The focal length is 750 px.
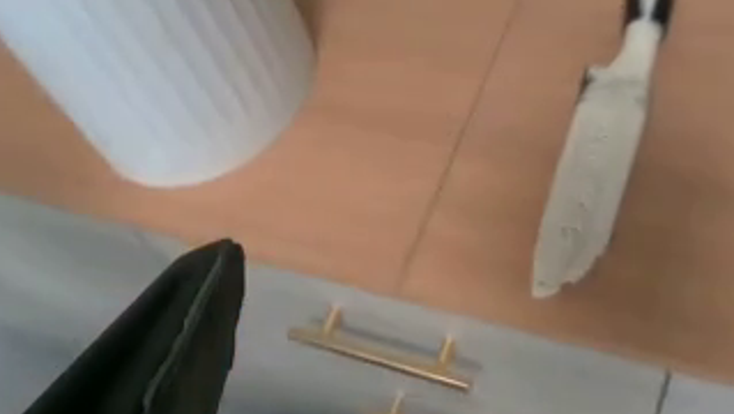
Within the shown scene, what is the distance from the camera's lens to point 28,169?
54.6 centimetres

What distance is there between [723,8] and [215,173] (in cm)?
34.0

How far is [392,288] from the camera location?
432mm

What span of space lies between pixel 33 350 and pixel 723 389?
1.36 m

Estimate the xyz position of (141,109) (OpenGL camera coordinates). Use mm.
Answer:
(-124, 53, -448)

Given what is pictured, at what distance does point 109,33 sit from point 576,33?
0.27 meters

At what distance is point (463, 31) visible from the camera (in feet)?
1.66

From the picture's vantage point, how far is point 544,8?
19.66 inches

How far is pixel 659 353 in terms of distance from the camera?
37.3 centimetres

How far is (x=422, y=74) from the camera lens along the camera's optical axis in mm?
497

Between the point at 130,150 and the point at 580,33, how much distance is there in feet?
0.95

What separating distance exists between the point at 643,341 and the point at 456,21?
0.25 m

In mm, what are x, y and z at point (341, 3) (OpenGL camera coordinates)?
(-15, 142, -547)

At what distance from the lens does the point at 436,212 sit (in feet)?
1.46

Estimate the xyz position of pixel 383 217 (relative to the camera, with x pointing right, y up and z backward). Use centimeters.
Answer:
(1.1, -0.7, -45.3)

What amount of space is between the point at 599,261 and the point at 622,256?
0.01 meters

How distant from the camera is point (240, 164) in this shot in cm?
49.6

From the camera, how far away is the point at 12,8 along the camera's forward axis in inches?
15.36
